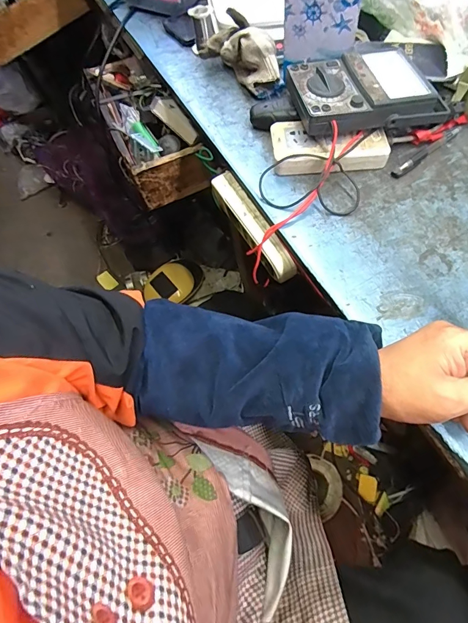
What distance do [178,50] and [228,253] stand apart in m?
0.693

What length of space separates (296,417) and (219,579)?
15.0 cm

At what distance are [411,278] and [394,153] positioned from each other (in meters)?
0.191

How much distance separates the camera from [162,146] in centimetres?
63.2

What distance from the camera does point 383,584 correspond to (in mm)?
427

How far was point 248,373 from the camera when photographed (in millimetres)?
341

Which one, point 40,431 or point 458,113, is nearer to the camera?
point 40,431

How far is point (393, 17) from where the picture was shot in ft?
1.592

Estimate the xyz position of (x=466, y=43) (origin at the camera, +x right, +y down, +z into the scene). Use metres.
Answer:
(0.325, -0.376, 0.451)

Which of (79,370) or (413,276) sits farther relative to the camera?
(413,276)

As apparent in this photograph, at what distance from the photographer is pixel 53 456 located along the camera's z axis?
263mm

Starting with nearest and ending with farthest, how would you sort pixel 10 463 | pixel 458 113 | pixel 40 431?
pixel 10 463 < pixel 40 431 < pixel 458 113

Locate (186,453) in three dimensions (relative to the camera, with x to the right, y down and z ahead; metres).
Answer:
(-0.044, 0.140, 0.421)

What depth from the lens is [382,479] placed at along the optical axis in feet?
3.449

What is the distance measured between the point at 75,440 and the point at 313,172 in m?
0.382

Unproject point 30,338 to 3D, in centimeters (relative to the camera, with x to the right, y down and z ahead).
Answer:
(-13.8, 1.6, 29.1)

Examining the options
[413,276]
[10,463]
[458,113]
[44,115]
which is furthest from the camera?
[44,115]

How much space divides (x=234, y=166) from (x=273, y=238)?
12.2 centimetres

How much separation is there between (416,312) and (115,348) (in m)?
0.296

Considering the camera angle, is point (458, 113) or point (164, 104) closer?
point (458, 113)

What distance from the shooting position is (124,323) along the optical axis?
1.158 feet

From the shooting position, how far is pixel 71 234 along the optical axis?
1.554m

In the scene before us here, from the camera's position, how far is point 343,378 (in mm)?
311
